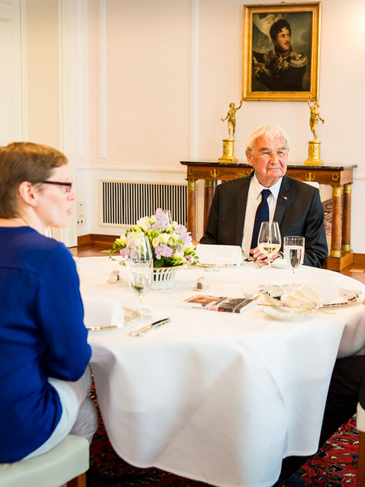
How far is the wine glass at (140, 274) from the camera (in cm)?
204.9
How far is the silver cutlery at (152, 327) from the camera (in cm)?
196.8
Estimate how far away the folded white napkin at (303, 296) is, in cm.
223.0
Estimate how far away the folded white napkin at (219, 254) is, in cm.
290.4
